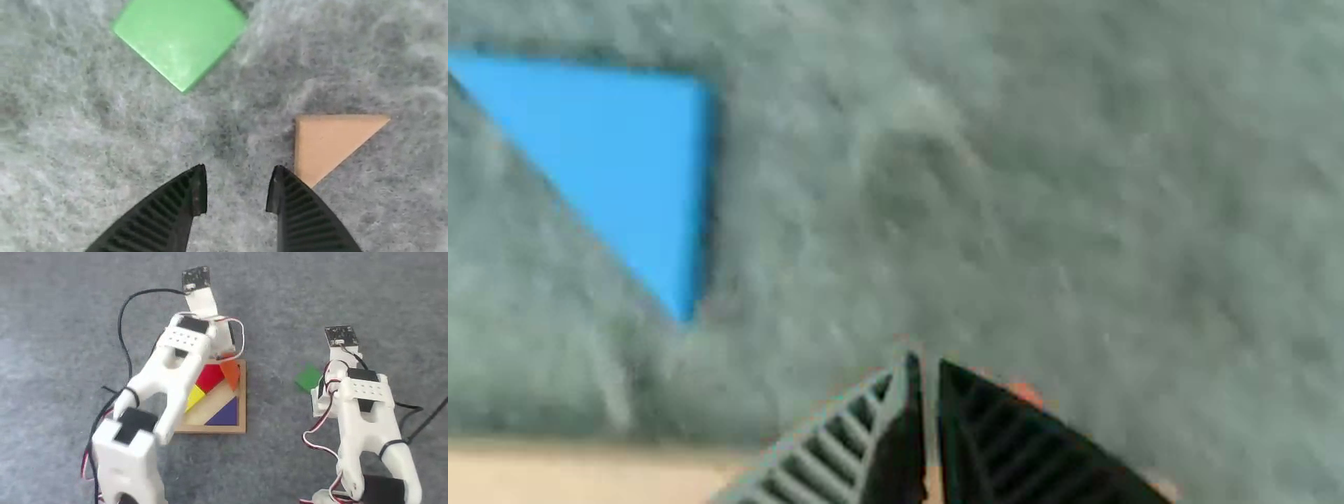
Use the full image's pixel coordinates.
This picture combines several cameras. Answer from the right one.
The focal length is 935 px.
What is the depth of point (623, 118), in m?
0.131
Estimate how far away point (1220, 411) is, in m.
0.165
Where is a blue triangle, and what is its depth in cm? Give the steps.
Position in the image: (612, 151)
Opposite edges: (562, 190), (688, 73)
Apparent size = sqrt((688 - 562)^2 + (190 - 73)^2) = 172 px
Actual size: about 2.4 cm
Depth = focal length * actual size / apparent size = 935 * 2.4 / 172 = 13.0 cm
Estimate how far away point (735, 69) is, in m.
0.143
